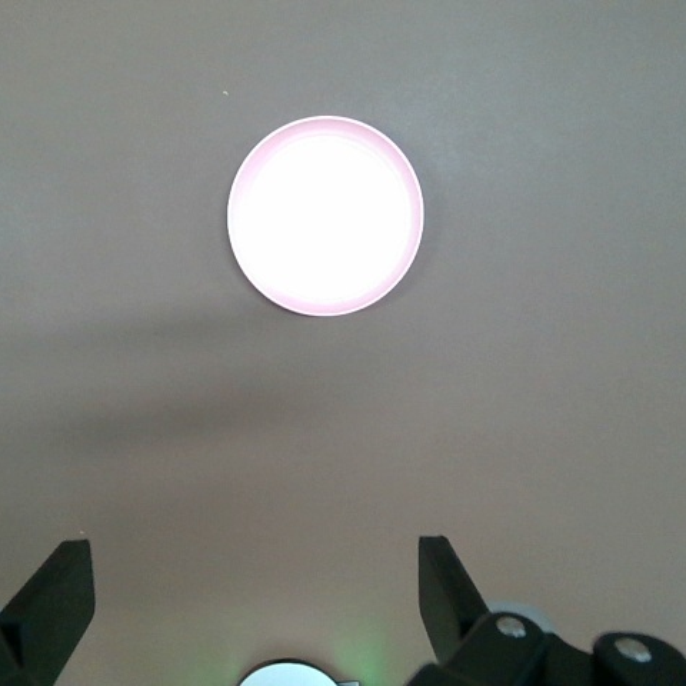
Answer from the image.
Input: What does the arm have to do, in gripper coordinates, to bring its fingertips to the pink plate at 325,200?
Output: 48 mm right / 159 mm up / 417 mm forward
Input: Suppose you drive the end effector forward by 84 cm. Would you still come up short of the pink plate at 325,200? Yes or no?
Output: no
